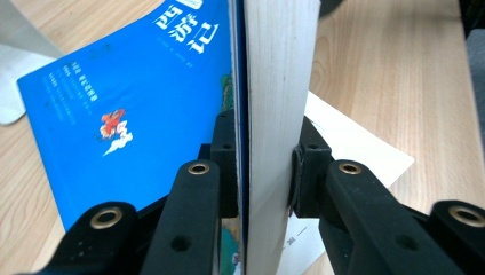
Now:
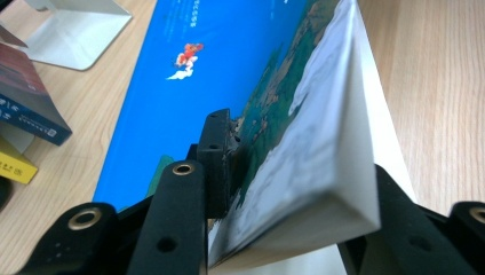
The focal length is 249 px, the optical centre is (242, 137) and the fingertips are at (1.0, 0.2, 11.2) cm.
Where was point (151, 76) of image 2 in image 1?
[76, 158]
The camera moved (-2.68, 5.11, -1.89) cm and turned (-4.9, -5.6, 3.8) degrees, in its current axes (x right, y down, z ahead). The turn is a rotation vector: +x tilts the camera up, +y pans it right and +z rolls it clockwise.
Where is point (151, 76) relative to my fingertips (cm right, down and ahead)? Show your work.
Same point in image 1: (76, 158)
Lens distortion: small
With the camera's turn undone = (76, 158) rotated by (4.9, 5.6, -3.8) degrees = (111, 146)
Parallax in y = 146 - 76 = 70 px
Pixels from centre = 146 - 137 = 9 px
Depth = (focal length * move down - pixels from centre * move ahead) / parallax = (249 * 5.11 - 9 * (-1.89)) / 70 = (1272.39 - (-17.01)) / 70 = 1289.4 / 70 = 18.4 cm
Right of the camera = (x - centre x) * depth / focal length = (151 - 242) * 18.4 / 249 = -6.7 cm
Down from the camera = (y - centre y) * depth / focal length = (76 - 137) * 18.4 / 249 = -4.5 cm
From the fingertips = (right, down, depth) - fingertips = (-6.7, -4.5, 18.4) - (1.0, 0.2, 11.2) = (-7.7, -4.7, 7.2) cm
Would closing now pinch that exact spot? no
